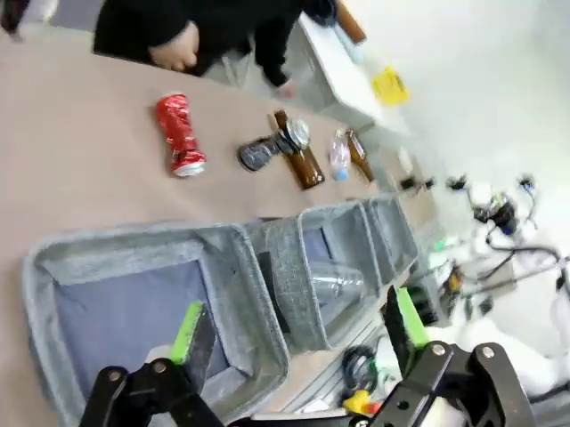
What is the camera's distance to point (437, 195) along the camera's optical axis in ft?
9.203

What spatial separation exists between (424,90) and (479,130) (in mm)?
635

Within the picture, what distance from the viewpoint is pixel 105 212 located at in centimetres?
35.2

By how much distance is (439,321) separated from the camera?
1.740 meters

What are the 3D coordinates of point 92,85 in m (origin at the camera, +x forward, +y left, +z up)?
(0.378, 0.277, 0.190)

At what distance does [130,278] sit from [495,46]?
312.6 cm

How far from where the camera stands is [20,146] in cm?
27.8

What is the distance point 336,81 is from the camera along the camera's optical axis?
1268 mm

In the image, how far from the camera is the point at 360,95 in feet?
4.931

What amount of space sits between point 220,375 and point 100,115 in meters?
0.391

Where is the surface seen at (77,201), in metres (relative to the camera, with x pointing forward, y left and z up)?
(0.324, 0.244, 0.020)

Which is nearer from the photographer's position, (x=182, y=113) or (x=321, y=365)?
(x=182, y=113)

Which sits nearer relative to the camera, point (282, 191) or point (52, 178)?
point (52, 178)

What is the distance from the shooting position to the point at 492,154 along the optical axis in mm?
2446

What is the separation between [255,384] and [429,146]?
113.46 inches

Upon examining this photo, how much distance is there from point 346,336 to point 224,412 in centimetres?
24.7

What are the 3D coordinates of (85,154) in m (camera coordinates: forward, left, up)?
(0.347, 0.252, 0.081)

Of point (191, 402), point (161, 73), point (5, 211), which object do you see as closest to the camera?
point (191, 402)

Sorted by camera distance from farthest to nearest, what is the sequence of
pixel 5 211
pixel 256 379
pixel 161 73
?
1. pixel 161 73
2. pixel 256 379
3. pixel 5 211

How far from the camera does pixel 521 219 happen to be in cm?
82.1

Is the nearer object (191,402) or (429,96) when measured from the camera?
(191,402)

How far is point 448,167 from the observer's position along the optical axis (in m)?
2.702

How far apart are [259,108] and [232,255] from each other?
1.310 ft
